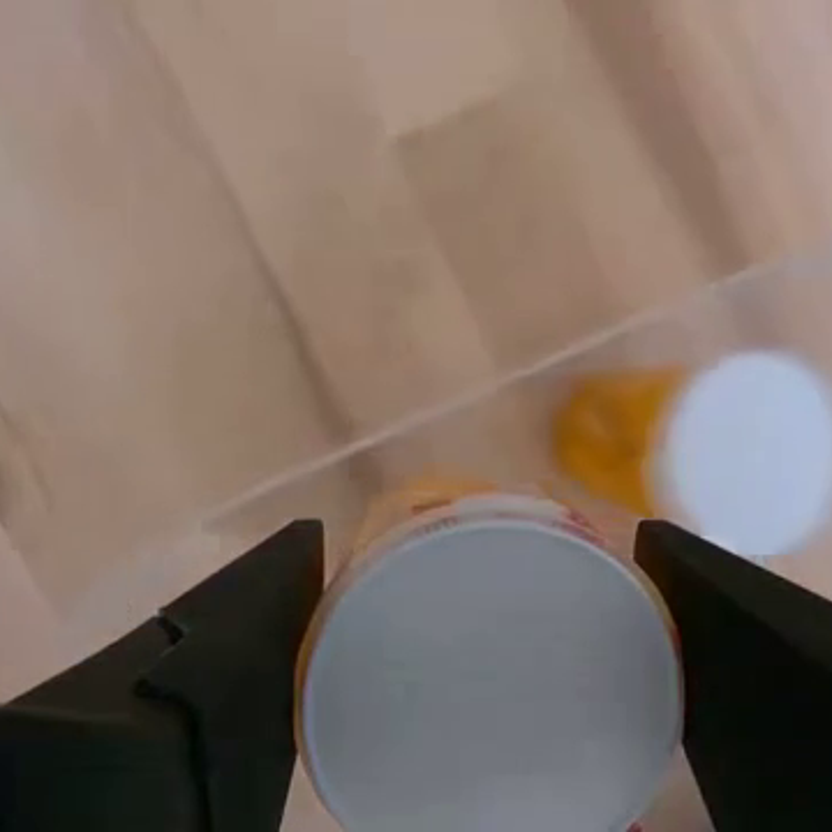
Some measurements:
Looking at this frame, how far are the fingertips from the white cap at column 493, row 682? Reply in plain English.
Approximately 3.2 centimetres.
